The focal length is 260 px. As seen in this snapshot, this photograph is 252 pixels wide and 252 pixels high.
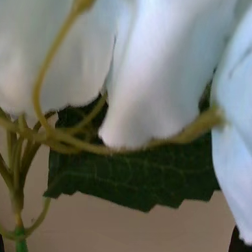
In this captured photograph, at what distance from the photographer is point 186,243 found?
130 mm

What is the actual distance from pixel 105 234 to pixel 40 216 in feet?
0.11

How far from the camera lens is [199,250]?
13.0 centimetres

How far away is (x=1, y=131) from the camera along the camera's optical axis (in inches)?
5.06

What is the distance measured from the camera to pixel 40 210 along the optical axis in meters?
0.13

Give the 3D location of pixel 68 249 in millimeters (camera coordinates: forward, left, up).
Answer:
(135, 30, -64)

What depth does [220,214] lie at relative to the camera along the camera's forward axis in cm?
12.7

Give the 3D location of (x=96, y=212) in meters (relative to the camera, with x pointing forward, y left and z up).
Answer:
(0.131, 0.015, -0.043)

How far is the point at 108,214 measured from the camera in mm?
131

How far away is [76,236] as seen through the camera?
134 millimetres

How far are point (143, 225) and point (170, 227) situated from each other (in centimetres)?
1.3

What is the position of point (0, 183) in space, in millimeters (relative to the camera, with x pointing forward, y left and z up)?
(132, 65, -30)

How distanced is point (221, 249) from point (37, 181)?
97 mm

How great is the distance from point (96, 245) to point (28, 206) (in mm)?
40

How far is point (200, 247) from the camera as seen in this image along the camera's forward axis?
0.426ft

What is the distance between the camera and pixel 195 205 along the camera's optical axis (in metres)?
0.13

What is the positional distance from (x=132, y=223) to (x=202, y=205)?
35 mm
